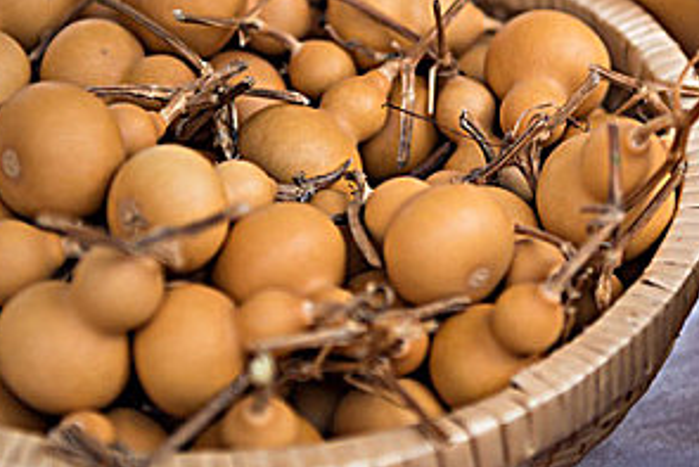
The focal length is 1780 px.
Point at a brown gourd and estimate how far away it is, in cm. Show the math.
Position in the image: (382, 411)
Endpoints: (332, 420), (437, 399)
Size in pixels = √((437 - 332)² + (420 - 399)²) = 107 px
Real size ≈ 4.5 cm
Depth = focal length · real size / size in pixels = 1780 · 4.5 / 107 = 74.9 cm
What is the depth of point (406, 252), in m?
0.769
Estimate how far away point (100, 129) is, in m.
0.775
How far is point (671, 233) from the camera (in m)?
0.823
